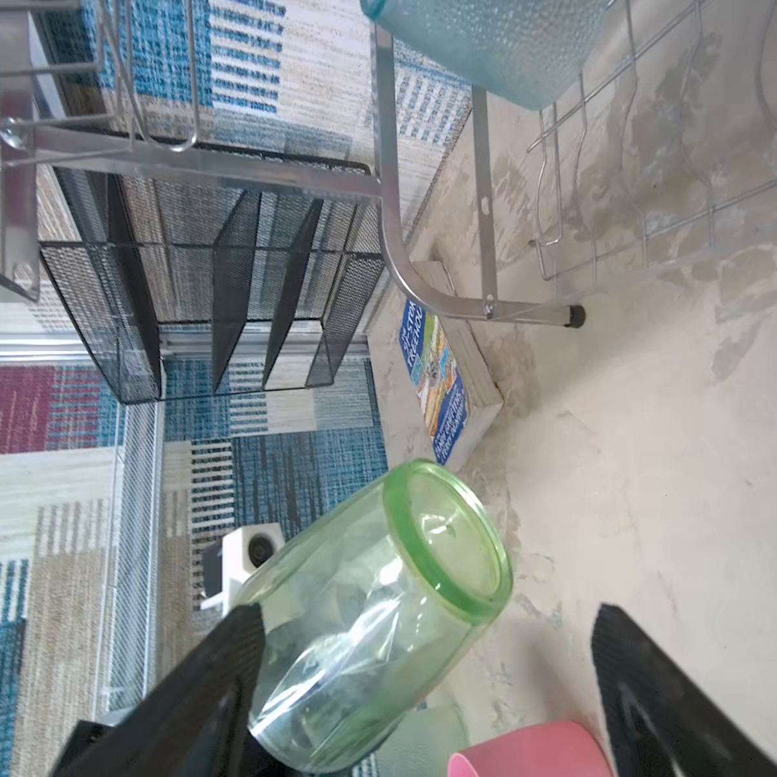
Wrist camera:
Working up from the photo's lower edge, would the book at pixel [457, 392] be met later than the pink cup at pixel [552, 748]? yes
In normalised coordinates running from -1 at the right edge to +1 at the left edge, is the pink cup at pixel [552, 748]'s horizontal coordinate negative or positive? negative
